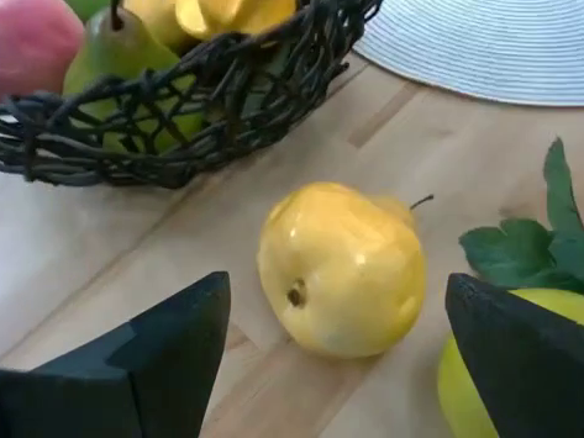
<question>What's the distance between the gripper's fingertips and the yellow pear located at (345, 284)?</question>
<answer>2.0 in</answer>
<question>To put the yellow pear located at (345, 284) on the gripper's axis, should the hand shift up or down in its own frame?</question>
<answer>down</answer>
